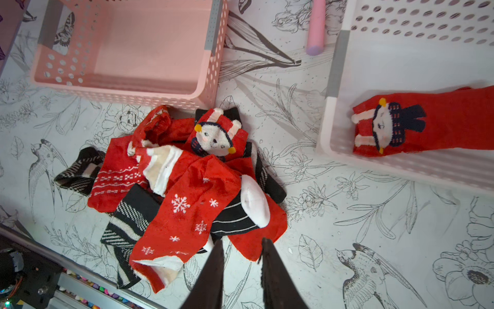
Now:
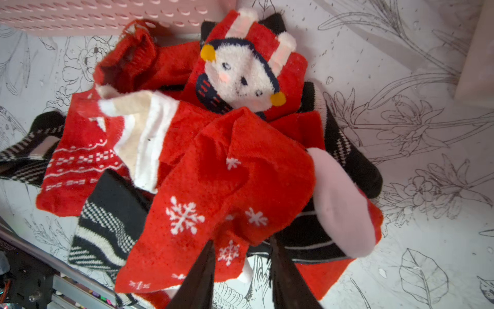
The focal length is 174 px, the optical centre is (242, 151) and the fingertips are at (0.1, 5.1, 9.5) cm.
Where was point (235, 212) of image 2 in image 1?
[204, 201]
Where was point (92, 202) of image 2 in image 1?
[124, 202]
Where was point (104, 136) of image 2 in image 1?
[131, 165]
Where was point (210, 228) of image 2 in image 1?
[192, 209]
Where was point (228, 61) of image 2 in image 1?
[207, 132]
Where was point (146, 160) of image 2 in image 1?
[162, 177]
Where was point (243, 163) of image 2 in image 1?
[210, 180]
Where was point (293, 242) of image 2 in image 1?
[232, 218]
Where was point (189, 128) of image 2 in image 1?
[186, 162]
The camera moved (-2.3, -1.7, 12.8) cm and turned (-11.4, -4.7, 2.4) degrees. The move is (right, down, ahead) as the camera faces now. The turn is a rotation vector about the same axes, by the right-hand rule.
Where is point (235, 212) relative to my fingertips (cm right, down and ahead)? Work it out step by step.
In image 1: (204, 201)
Lens distortion: small, but non-square pixels can throw off triangulation
Estimated depth ≈ 9.8 cm
Right of the camera ≈ -0.4 cm
Down from the camera ≈ 3.2 cm
Offset = (right, down, depth) - fingertips = (-0.4, 3.2, 9.8) - (0.1, 5.1, 9.5) = (-0.5, -1.9, 0.3) cm
If I closed now, would that point be between the fingertips? maybe
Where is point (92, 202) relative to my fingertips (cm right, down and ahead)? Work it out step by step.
In image 1: (124, 202)
Lens distortion: small
Corrected for the turn = (124, 202) rotated by (11.4, 4.7, -2.4) degrees = (149, 169)
Shift in x = 149 - 92 = 57 px
Pixels from centre = 149 - 242 = -93 px
Depth = (focal length * move right - pixels from centre * move ahead) / shift = (174 * (-2.3) - (-93) * 12.8) / 57 = (-400.2 - (-1190.4)) / 57 = 790.2 / 57 = 13.9 cm
Right of the camera ≈ -12.0 cm
Down from the camera ≈ 3.8 cm
Offset = (right, down, depth) - fingertips = (-12.0, 3.8, 13.9) - (0.1, 5.1, 9.5) = (-12.1, -1.3, 4.4) cm
If I closed now, would that point be between the fingertips? no
